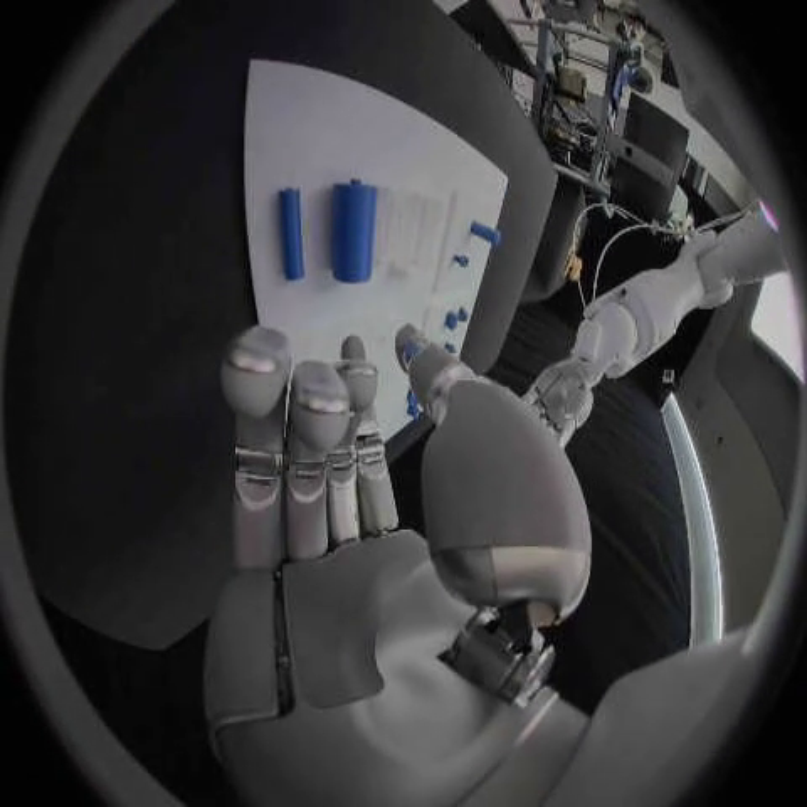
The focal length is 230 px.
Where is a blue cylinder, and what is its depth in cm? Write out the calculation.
Location: (353, 205)
Endpoints: (352, 281), (355, 181)
Apparent size = √((355 - 352)² + (281 - 181)²) = 100 px
Real size ≈ 5.9 cm
Distance from the camera = focal length · real size / apparent size = 230 · 5.9 / 100 = 13.6 cm
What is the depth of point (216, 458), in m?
0.173
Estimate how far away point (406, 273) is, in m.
0.235
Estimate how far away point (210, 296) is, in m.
0.116
